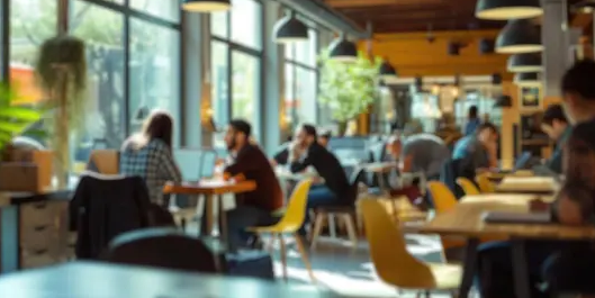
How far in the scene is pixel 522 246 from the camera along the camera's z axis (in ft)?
12.1

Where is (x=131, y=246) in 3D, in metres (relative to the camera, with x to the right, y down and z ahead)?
(-0.47, 0.27, 2.34)

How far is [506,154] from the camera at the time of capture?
66.2ft

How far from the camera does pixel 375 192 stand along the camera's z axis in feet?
35.0

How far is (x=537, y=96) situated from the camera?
18659 millimetres

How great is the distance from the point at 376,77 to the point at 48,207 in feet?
44.4

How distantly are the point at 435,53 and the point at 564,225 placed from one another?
66.9ft

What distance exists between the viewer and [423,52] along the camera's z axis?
23437mm

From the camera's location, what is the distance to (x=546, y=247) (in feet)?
14.0

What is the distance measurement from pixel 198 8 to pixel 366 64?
10.8 metres

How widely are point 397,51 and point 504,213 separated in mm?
20142

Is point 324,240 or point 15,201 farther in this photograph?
point 324,240

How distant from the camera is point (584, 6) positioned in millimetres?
9196

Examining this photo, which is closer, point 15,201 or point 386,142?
point 15,201

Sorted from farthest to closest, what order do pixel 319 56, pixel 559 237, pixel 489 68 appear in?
pixel 489 68
pixel 319 56
pixel 559 237

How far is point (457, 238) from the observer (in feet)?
16.3

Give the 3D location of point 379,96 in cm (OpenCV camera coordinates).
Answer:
(239, -154, 2451)

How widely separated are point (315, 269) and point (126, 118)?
329 centimetres

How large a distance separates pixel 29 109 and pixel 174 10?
5932mm

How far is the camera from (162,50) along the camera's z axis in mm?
10866

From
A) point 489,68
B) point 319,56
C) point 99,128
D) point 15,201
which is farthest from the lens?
point 489,68

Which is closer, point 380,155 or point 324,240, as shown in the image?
point 324,240

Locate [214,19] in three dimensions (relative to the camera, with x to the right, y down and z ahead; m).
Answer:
(-1.23, -1.91, 12.34)
